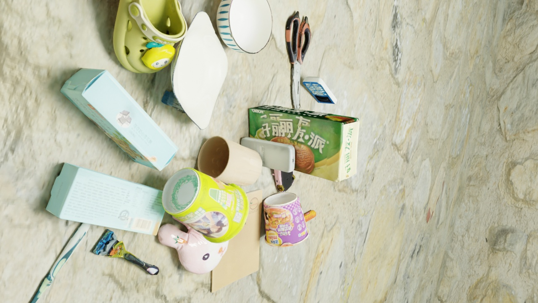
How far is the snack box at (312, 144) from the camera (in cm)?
78.3
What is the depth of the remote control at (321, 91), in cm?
95.9
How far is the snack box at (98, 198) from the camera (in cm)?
60.5
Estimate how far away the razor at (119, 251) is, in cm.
66.6
